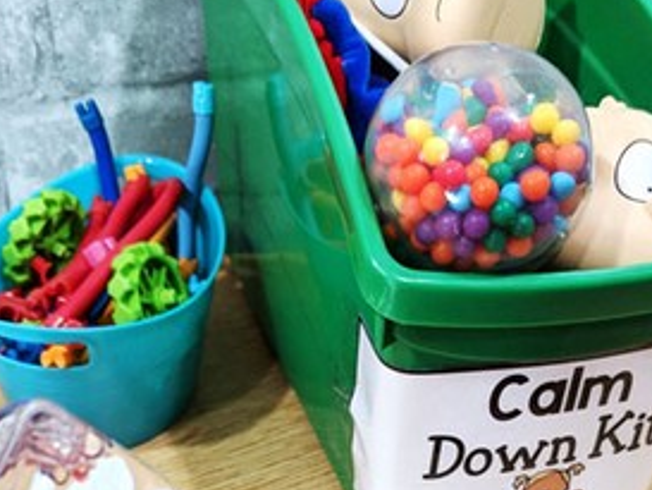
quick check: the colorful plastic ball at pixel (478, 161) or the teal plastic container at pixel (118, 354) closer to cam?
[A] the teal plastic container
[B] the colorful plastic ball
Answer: B
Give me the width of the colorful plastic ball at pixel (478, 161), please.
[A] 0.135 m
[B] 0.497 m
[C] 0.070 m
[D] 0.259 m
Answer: C
